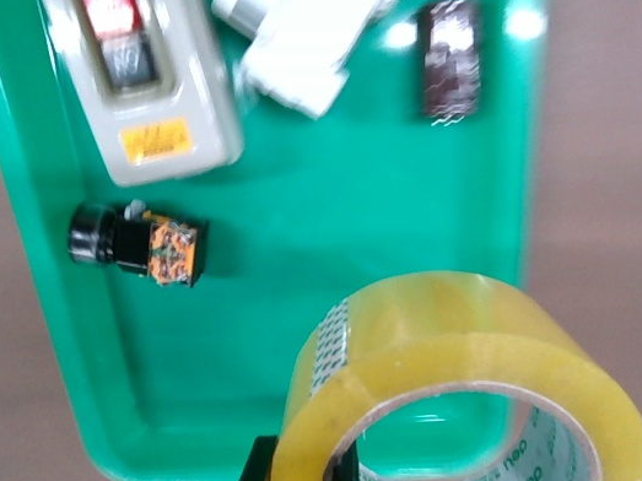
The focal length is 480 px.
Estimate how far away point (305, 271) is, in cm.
28.3
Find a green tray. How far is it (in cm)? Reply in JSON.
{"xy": [308, 242], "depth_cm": 27.6}
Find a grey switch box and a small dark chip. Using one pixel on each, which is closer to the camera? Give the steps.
Grey switch box: at (154, 76), depth ≈ 19.9 cm
Small dark chip: at (448, 57), depth ≈ 22.1 cm
Depths: 19.9 < 22.1
Answer: grey switch box
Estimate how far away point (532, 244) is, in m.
0.28
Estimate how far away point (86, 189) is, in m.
0.26
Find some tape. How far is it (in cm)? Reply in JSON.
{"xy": [460, 414], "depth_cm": 30.8}
